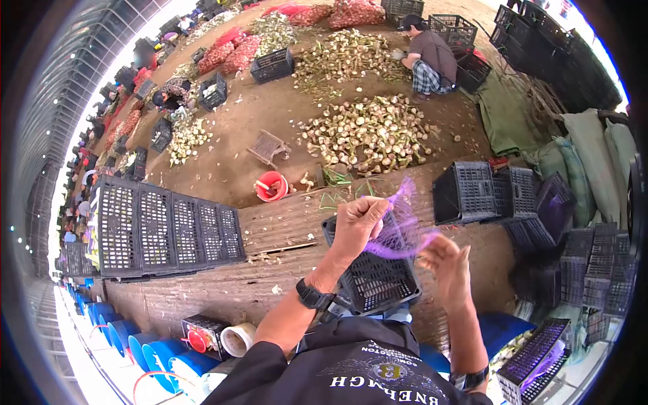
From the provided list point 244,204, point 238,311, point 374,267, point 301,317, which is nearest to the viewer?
point 301,317

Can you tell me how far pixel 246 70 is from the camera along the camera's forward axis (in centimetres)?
212.9

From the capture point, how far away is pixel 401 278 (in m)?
0.933

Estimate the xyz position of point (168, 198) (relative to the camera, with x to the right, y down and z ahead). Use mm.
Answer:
(-876, -50, 890)

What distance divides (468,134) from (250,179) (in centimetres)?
199.9

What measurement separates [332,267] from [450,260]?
22.5cm

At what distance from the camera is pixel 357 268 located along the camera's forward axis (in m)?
1.008

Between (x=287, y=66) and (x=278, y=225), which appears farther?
(x=287, y=66)

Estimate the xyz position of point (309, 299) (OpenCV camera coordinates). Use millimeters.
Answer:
(-33, 160, 338)

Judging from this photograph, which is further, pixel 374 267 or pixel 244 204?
pixel 244 204

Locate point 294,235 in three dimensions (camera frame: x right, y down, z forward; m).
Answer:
(-0.241, 0.194, 1.451)

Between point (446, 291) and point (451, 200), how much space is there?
0.805 metres

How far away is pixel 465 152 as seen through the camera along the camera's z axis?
54.69 inches

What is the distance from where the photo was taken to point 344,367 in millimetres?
236

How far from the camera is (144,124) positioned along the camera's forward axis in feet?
8.248

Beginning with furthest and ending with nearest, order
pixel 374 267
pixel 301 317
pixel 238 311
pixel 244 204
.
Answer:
pixel 244 204 → pixel 238 311 → pixel 374 267 → pixel 301 317

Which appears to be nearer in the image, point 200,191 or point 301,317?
point 301,317

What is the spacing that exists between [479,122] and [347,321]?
202.0 cm

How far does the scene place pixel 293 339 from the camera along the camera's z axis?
33.5 cm

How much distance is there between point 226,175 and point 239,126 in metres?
0.533

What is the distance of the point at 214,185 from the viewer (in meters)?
1.807

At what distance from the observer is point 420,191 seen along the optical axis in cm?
130.8

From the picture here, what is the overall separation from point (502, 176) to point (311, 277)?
1206 millimetres
